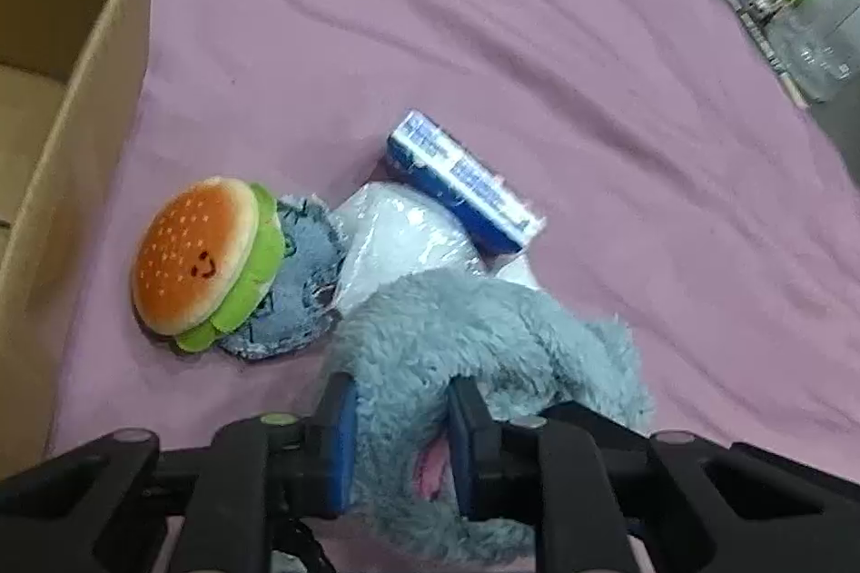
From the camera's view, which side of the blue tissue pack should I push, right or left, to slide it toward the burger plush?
right
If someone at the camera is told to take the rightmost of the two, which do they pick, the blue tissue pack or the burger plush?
the blue tissue pack
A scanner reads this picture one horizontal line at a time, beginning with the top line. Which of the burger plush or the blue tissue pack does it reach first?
the blue tissue pack
